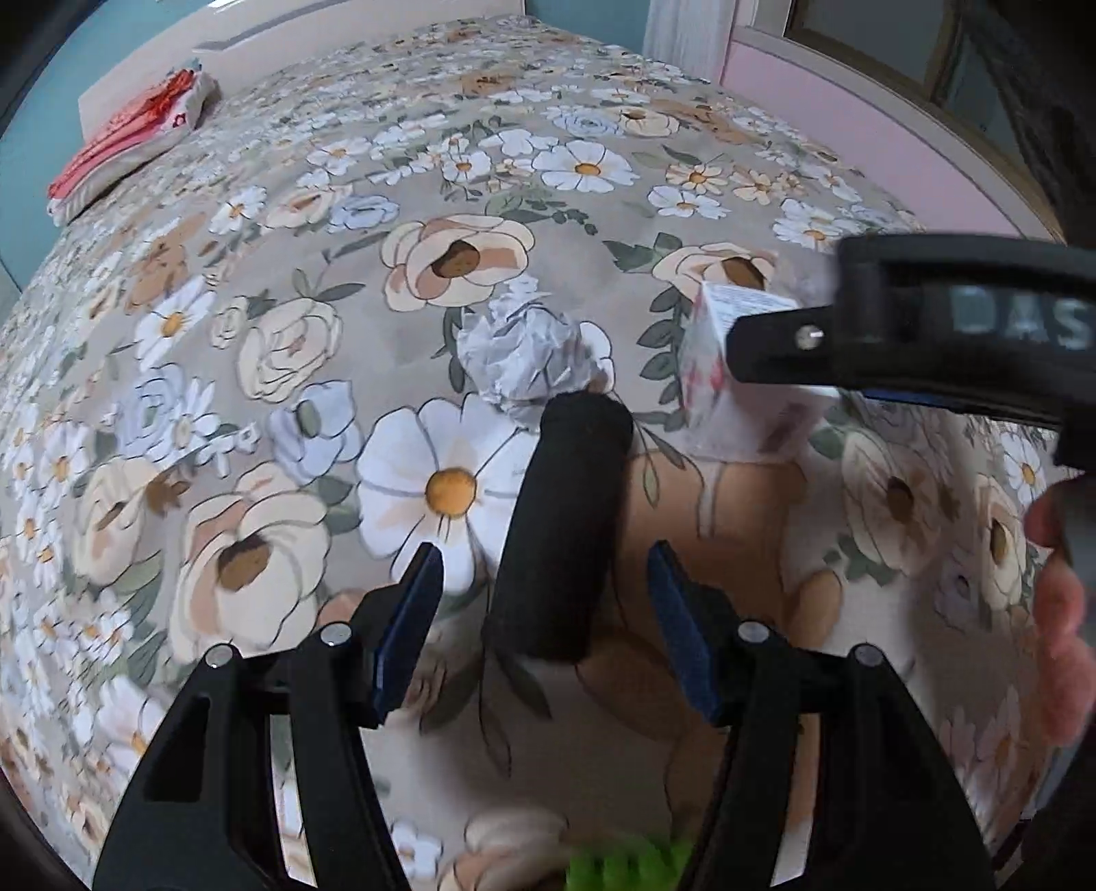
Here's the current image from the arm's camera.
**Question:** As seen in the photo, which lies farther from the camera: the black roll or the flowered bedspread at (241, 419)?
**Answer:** the flowered bedspread

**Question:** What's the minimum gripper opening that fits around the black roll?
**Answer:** about 33 mm

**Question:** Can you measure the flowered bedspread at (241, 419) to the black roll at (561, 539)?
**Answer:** about 159 mm

